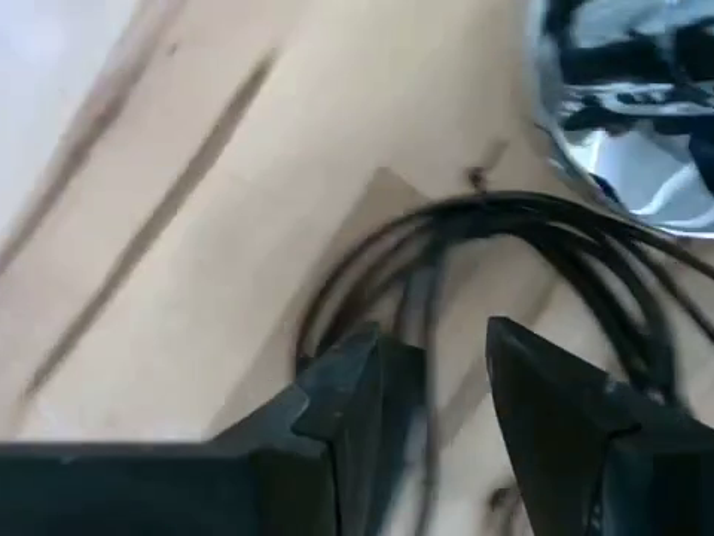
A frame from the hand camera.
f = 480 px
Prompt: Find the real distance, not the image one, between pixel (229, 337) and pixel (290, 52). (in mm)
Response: 89

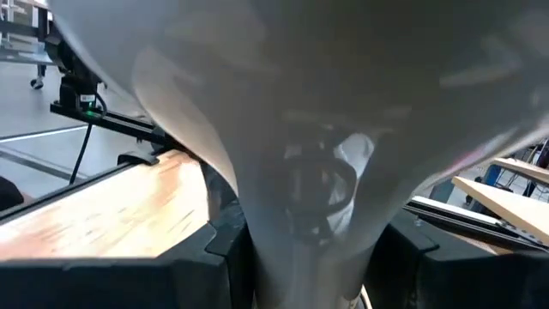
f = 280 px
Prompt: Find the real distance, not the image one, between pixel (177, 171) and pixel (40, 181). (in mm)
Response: 2035

